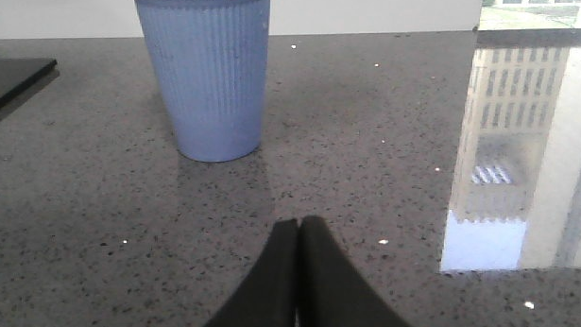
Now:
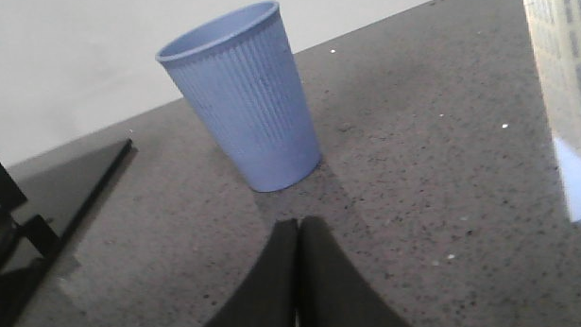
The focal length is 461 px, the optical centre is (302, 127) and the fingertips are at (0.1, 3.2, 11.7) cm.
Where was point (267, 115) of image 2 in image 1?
[226, 86]
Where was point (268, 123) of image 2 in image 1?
[224, 94]
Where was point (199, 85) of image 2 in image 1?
[168, 32]
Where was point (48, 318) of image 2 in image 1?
out of view
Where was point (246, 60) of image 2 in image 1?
[225, 25]
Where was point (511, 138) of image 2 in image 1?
[441, 182]
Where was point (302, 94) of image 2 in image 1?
[264, 77]
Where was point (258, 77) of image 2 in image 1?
[230, 46]
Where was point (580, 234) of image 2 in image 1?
[481, 286]
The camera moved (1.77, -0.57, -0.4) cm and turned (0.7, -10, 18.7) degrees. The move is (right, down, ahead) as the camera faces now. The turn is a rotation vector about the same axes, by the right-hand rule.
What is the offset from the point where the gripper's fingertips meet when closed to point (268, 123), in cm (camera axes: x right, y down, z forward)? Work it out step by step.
Same point in image 1: (224, 94)
Lens distortion: small
With the camera's turn undone = (224, 94) rotated by (-0.7, 10, -18.7) degrees = (298, 113)
Disparity in x = 298 - 268 = 30 px
Pixels from centre = 298 - 302 = -4 px
Depth = (focal length * move right - pixels from centre * move ahead) / disparity = (461 * 1.77 - (-4) * (-0.4)) / 30 = (815.97 - 1.6) / 30 = 814.37 / 30 = 27.1 cm
Right of the camera = (x - centre x) * depth / focal length = (268 - 302) * 27.1 / 461 = -2.0 cm
Down from the camera = (y - centre y) * depth / focal length = (123 - 127) * 27.1 / 461 = -0.2 cm
Offset = (right, down, depth) - fingertips = (-2.0, -0.2, 27.1) - (0.1, 3.2, 11.7) = (-2.1, -3.4, 15.4) cm
Is that point where the fingertips would close? no
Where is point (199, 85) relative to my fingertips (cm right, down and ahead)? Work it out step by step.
Same point in image 1: (168, 32)
Lens distortion: small
With the camera's turn undone = (168, 32) rotated by (-0.7, 10, -18.7) degrees = (229, 75)
Disparity in x = 229 - 199 = 30 px
Pixels from centre = 229 - 302 = -73 px
Depth = (focal length * move right - pixels from centre * move ahead) / disparity = (461 * 1.77 - (-73) * (-0.4)) / 30 = (815.97 - 29.2) / 30 = 786.77 / 30 = 26.2 cm
Right of the camera = (x - centre x) * depth / focal length = (199 - 302) * 26.2 / 461 = -5.9 cm
Down from the camera = (y - centre y) * depth / focal length = (85 - 127) * 26.2 / 461 = -2.4 cm
Offset = (right, down, depth) - fingertips = (-5.9, -2.4, 26.2) - (0.1, 3.2, 11.7) = (-6.0, -5.6, 14.5) cm
Is that point where the fingertips would close? no
